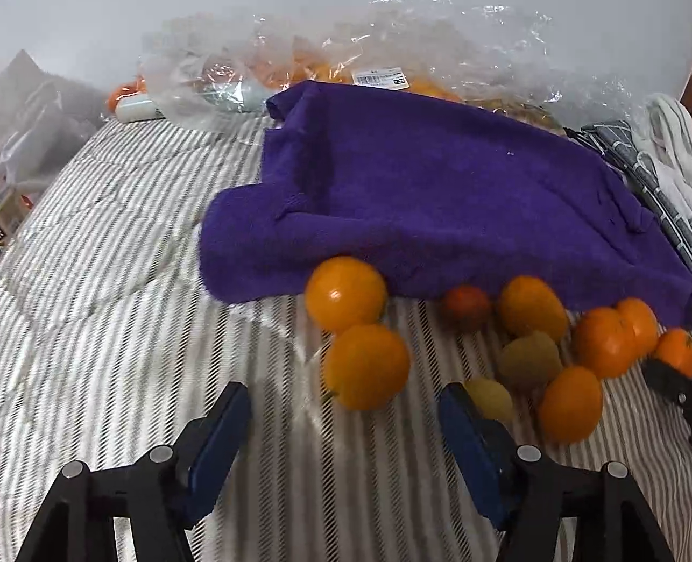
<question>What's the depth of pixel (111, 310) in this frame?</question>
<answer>13.7 centimeters</answer>
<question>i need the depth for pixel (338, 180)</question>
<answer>20.9 centimeters</answer>
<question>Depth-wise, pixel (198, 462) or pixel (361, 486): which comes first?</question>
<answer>pixel (198, 462)</answer>
